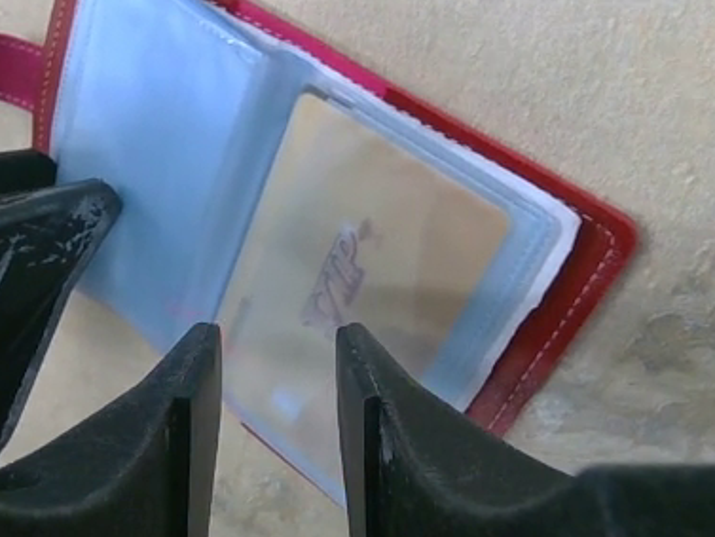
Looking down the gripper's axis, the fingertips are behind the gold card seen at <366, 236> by 0.026 m.
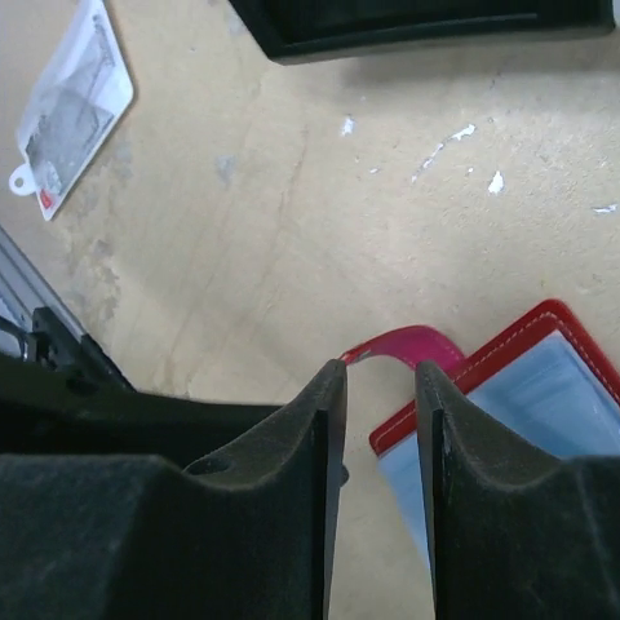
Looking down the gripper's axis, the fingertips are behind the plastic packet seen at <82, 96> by 0.237 m.
